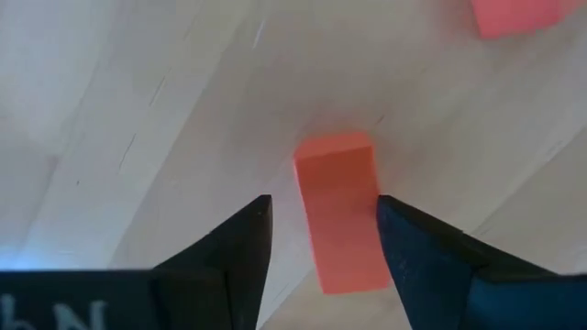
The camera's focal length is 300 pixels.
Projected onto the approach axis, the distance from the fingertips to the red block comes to 0.6 cm.
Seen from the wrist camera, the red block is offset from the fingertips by 0.7 cm right.
